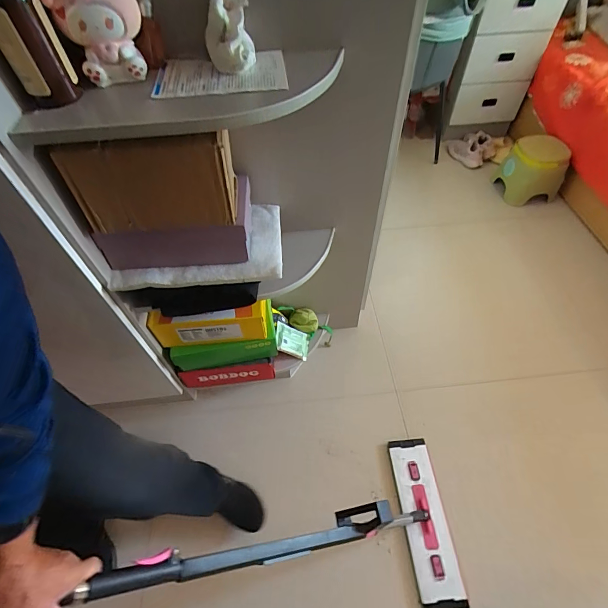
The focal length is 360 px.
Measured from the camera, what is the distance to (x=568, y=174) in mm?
1719

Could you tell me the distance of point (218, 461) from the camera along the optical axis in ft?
3.79

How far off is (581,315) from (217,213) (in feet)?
5.62

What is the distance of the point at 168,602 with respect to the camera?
101.0 centimetres

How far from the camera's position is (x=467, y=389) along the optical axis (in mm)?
1244

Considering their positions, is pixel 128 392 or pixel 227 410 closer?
pixel 128 392

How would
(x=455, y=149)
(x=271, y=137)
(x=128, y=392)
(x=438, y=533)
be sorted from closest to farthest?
(x=271, y=137) < (x=438, y=533) < (x=128, y=392) < (x=455, y=149)

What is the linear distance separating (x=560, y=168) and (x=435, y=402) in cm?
130.3

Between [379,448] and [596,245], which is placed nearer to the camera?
[379,448]

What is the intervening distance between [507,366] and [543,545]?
55.0 centimetres

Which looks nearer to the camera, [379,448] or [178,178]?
[178,178]

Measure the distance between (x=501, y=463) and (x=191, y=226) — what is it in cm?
124.4

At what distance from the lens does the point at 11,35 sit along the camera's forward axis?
46.3cm

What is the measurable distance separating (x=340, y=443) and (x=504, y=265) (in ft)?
4.05

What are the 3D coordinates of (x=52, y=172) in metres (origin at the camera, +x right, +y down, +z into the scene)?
(-0.394, -0.206, 0.563)

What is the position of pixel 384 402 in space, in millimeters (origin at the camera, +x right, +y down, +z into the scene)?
(277, 340, 1235)

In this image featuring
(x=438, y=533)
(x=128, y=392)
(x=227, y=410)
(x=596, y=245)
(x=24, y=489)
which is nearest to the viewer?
(x=24, y=489)

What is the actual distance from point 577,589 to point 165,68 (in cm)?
164.0

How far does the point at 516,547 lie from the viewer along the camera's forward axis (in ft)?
3.56

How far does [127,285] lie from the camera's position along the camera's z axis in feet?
2.36

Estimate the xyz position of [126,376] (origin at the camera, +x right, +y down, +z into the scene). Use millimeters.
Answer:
(-538, 220, 1088)

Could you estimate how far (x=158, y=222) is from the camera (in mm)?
652

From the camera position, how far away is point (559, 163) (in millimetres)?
1676
